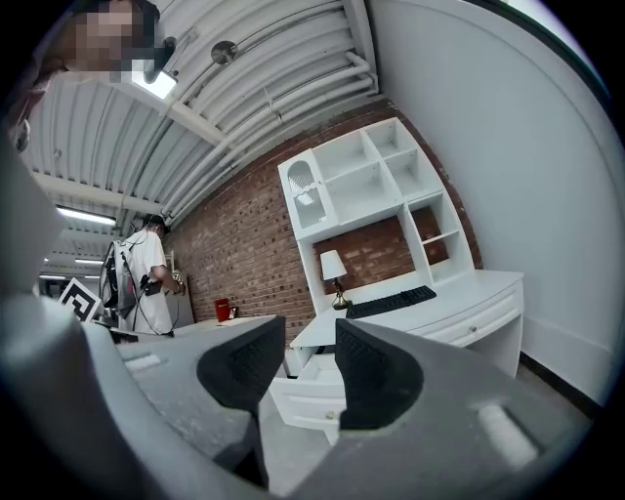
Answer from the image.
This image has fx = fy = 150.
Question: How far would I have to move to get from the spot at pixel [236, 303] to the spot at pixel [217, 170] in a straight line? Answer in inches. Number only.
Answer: 63.0

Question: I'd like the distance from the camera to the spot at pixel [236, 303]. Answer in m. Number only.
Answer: 1.519

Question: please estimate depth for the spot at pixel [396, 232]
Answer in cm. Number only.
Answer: 102.4

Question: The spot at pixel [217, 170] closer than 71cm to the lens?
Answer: no

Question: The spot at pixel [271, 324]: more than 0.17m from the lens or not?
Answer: no

